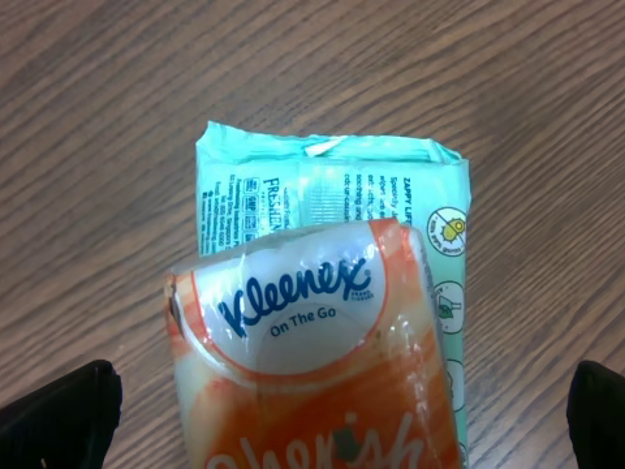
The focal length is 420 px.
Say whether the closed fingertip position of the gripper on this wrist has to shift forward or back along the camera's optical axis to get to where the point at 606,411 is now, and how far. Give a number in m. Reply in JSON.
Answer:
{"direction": "back", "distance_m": 0.022}

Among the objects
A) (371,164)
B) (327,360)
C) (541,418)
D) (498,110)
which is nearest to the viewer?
(327,360)

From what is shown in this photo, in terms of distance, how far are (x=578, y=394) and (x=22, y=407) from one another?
10.2 centimetres

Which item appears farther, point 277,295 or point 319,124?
point 319,124

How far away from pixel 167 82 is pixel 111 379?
180mm

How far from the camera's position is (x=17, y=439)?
2.50 inches

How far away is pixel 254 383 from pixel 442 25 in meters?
0.225

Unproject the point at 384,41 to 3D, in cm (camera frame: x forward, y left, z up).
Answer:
(23.0, -4.0, 10.6)

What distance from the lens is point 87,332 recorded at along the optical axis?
0.685ft

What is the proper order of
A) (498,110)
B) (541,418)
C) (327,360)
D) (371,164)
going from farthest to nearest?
(498,110) > (541,418) > (371,164) > (327,360)

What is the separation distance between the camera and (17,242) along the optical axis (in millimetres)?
214

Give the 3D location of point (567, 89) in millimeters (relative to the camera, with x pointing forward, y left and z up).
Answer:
(227, -143, 81)

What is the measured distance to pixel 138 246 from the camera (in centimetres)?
21.4

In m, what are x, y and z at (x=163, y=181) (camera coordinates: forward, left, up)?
(0.219, 0.075, 0.027)

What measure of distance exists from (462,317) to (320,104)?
155mm

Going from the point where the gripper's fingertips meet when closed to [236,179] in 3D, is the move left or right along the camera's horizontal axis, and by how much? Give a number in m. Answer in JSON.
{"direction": "left", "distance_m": 0.025}

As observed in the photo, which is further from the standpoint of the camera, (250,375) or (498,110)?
(498,110)

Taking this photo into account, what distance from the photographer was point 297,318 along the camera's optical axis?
3.14 inches

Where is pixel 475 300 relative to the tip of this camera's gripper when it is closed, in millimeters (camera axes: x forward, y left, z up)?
(117, -79, 0)

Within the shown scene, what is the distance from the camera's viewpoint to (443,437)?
0.080m

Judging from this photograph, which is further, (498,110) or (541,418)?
(498,110)

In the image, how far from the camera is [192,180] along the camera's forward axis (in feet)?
0.718

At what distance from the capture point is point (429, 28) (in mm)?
231

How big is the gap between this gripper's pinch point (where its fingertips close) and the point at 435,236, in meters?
0.043

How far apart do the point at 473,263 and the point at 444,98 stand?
0.297 feet

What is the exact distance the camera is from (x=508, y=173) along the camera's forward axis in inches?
8.68
